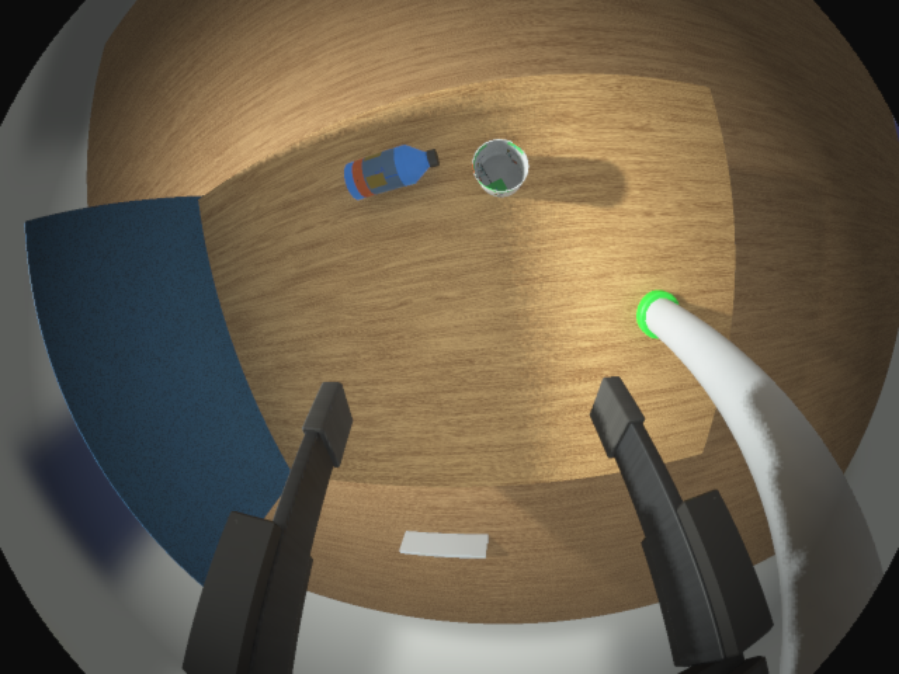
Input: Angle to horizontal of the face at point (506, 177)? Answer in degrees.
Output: approximately 0 deg
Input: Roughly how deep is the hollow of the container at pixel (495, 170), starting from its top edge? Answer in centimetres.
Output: approximately 9 cm
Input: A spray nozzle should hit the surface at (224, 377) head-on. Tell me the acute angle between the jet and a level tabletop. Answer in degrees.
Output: approximately 0 deg
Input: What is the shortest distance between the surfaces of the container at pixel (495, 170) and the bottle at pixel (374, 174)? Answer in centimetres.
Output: approximately 6 cm
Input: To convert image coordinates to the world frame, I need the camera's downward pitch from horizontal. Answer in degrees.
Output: approximately 67 deg
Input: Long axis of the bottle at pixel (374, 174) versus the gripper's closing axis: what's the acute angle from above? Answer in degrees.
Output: approximately 11 deg
